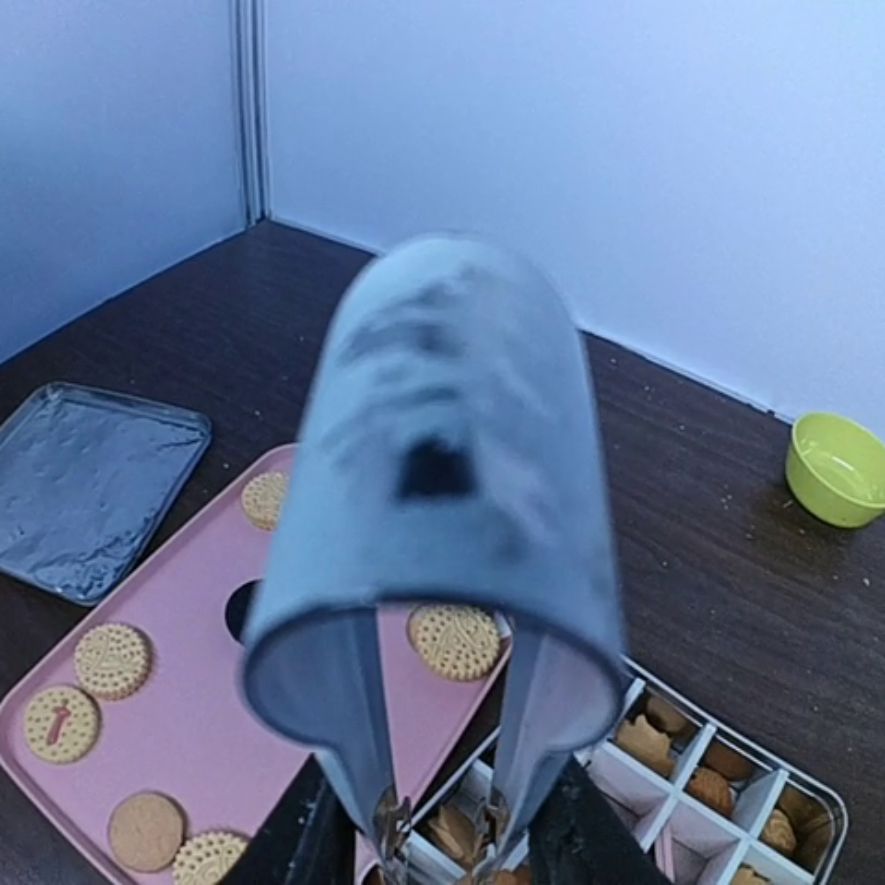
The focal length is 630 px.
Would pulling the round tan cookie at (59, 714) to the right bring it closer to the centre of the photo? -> yes
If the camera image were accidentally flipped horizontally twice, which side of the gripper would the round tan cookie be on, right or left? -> left
